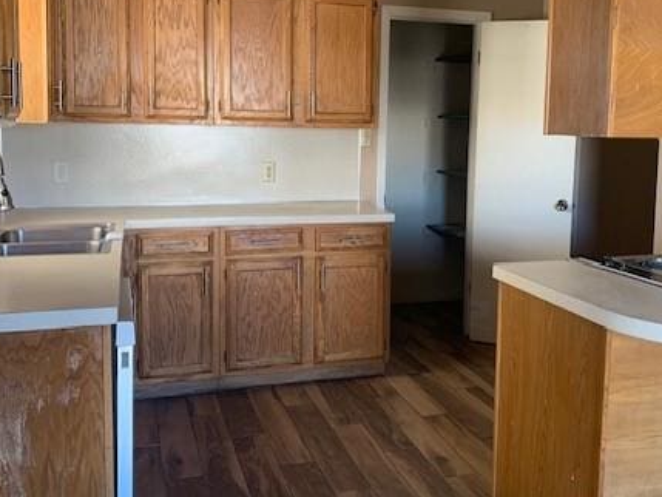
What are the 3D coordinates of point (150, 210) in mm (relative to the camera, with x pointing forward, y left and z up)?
(3828, 927, 198)

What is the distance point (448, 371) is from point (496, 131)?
1437 millimetres

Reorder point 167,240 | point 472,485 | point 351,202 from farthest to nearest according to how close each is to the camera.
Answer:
point 351,202 > point 167,240 > point 472,485

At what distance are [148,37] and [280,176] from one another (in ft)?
3.50

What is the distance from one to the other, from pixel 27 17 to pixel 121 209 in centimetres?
104

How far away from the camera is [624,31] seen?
1897 mm

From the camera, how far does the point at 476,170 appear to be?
14.4 ft

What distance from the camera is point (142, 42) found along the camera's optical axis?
370 centimetres

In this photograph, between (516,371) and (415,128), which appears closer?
(516,371)

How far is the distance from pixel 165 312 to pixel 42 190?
3.19ft

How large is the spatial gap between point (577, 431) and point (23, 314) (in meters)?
1.46

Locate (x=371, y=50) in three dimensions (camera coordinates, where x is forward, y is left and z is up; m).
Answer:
(3.98, -0.22, 1.09)

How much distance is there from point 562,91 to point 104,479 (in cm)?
166

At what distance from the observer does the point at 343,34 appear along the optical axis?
12.9 feet

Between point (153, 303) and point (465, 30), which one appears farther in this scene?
point (465, 30)

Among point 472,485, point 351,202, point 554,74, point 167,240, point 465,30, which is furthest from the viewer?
point 465,30

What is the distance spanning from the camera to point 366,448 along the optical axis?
3.15 meters

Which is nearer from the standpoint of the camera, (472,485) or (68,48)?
(472,485)

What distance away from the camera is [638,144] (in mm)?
4237

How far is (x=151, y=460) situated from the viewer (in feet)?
9.97

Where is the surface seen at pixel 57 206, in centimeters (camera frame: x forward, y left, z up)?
(393, 143, 23)

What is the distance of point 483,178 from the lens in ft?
14.3

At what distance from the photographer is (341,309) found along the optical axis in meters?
3.88
